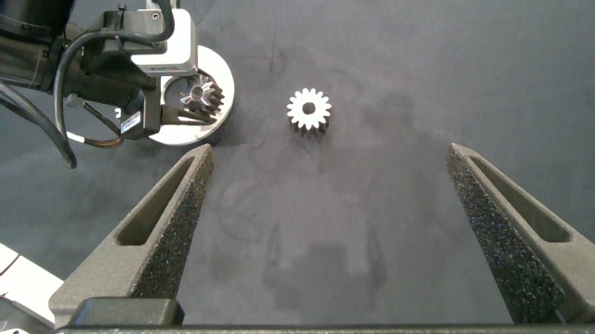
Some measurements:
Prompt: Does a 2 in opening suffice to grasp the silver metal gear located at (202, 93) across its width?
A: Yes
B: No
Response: A

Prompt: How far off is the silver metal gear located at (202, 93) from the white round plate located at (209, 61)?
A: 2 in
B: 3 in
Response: B

